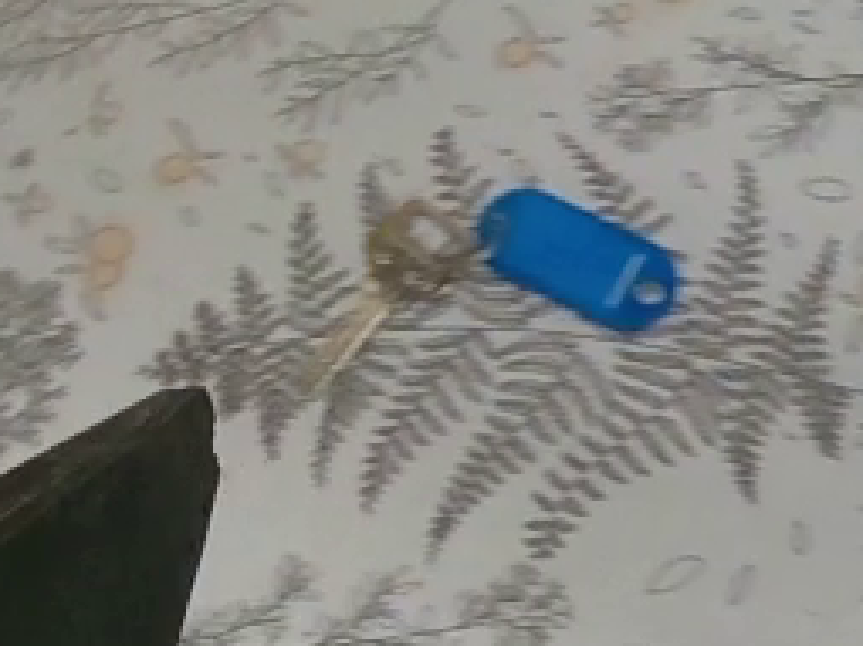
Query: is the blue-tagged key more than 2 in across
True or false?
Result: False
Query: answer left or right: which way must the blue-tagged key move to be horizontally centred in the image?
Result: Left
